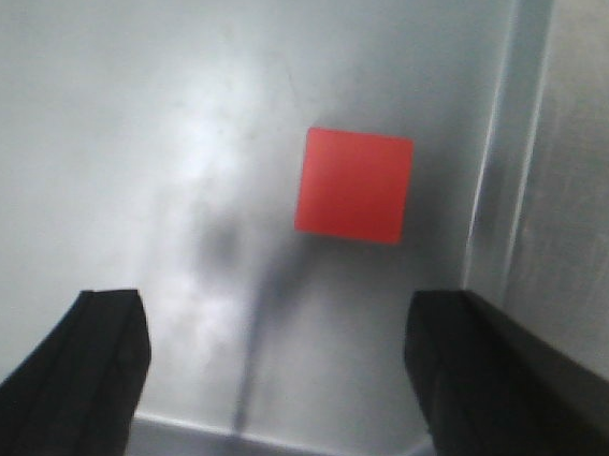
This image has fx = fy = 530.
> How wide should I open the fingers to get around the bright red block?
Side to side, the width of the bright red block is about 0.037 m.
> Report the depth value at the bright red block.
The distance from the camera to the bright red block is 0.187 m.
